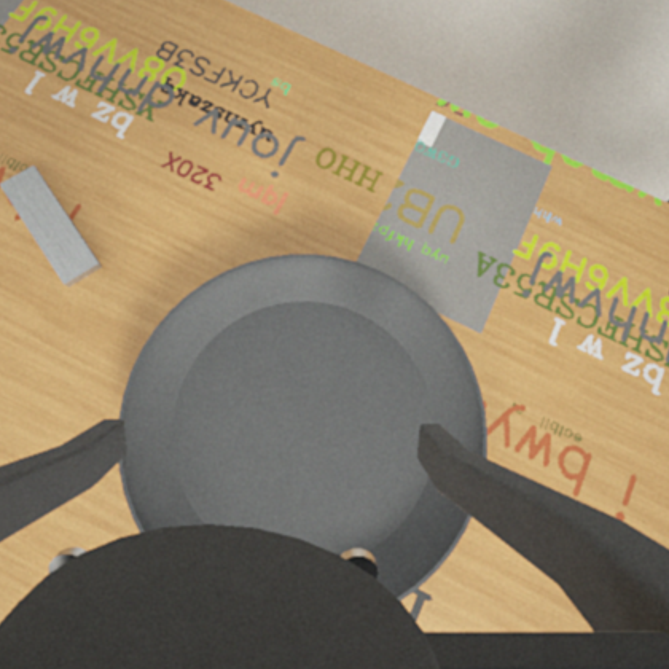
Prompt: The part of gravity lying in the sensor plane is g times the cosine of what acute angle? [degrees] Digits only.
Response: 75

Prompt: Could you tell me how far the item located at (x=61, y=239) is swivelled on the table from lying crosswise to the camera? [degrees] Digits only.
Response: 54

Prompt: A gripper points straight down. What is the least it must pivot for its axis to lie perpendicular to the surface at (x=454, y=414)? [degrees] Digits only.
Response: 33

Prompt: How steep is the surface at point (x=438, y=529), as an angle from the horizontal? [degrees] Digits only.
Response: 39

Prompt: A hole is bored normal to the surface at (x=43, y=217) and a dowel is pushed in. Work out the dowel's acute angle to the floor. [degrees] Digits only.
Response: 90

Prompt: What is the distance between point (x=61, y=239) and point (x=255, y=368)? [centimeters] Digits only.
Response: 11.4

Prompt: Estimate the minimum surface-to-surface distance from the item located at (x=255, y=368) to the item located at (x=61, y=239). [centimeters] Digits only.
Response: 5.0

